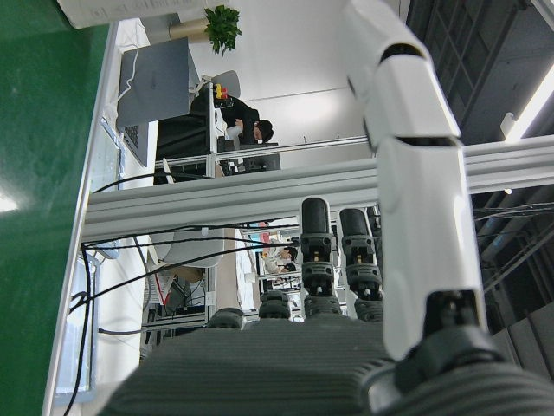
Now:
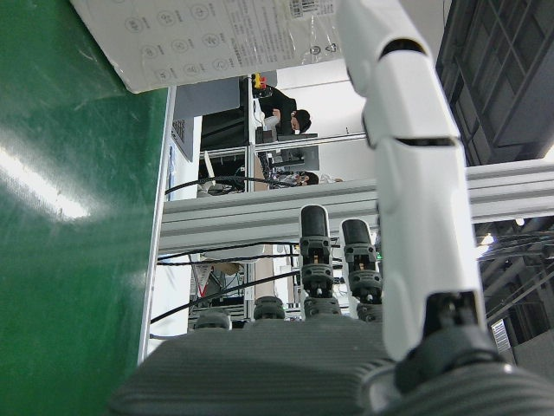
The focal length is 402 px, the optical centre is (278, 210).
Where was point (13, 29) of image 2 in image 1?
out of view
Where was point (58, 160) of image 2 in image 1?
out of view
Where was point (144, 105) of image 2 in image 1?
[69, 99]
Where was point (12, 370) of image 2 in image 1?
out of view
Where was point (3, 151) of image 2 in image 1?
out of view
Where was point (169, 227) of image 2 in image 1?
[104, 213]
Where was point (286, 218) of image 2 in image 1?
[209, 203]
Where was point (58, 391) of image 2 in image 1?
out of view
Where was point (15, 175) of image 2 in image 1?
out of view
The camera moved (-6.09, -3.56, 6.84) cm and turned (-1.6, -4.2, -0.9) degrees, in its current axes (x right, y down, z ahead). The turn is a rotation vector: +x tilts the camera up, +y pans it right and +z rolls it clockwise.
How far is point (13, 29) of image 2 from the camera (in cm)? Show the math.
Match in image 1: out of view, so can't triangulate
Depth ~ 17.8 cm
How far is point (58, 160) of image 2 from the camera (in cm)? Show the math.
Match in image 1: out of view, so can't triangulate
Depth ~ 20.5 cm
